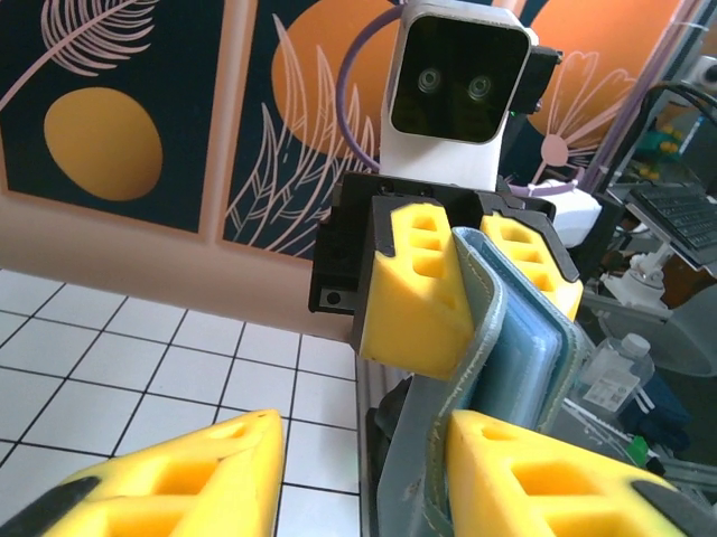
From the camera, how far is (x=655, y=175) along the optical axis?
0.722 metres

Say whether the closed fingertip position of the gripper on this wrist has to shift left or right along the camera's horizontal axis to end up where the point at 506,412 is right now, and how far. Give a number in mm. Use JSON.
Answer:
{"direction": "right", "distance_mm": 31}

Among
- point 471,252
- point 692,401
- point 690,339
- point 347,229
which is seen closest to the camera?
point 471,252

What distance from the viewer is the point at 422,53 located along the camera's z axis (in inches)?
5.77

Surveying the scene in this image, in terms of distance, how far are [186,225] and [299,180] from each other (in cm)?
21.3

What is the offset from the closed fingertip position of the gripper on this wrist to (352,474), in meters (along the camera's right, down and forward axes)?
(-0.007, 0.232, 0.482)

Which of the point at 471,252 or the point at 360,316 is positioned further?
the point at 360,316

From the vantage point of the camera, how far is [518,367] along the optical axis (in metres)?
0.093

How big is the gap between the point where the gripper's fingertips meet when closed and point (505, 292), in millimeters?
45

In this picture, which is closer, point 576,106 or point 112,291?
point 576,106

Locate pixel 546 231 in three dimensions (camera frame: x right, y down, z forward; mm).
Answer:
(67, -14, 156)

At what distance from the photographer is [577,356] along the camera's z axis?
0.091 meters

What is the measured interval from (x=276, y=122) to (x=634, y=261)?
3.618ft

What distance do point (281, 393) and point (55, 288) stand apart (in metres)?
0.410

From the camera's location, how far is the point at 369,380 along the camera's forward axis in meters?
0.729

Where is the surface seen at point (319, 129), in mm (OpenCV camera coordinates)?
(-56, -218, 681)

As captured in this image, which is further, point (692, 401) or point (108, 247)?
point (692, 401)

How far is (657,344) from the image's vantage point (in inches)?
53.85

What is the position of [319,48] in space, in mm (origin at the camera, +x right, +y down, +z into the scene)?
(-52, -316, 625)

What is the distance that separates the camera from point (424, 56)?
0.147 metres

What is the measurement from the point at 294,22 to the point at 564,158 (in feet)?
1.490

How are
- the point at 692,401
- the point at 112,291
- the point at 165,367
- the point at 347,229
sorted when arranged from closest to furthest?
1. the point at 347,229
2. the point at 165,367
3. the point at 112,291
4. the point at 692,401

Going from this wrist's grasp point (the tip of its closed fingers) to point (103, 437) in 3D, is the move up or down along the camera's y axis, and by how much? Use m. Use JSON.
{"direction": "down", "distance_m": 0.165}

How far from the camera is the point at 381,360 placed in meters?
0.132

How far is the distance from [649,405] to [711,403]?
2.259ft

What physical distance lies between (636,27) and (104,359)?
875 millimetres

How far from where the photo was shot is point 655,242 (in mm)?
791
